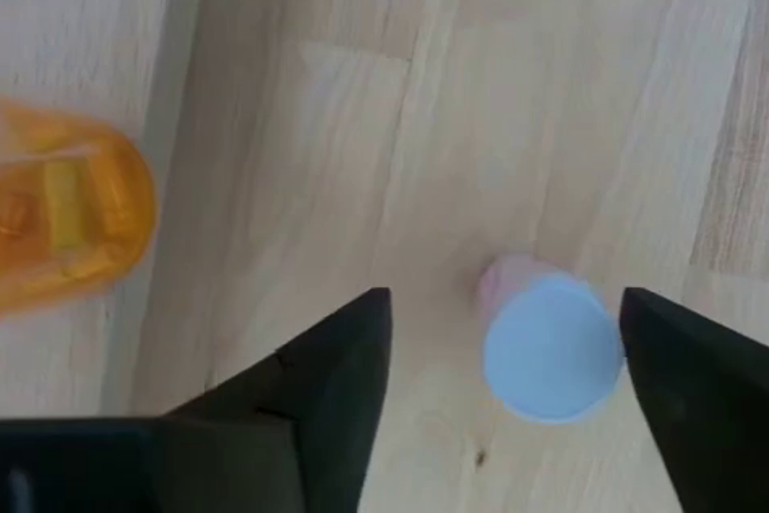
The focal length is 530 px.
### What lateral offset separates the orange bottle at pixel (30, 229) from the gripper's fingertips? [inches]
left 3.4 inches

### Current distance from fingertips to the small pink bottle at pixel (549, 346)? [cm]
1.4 centimeters

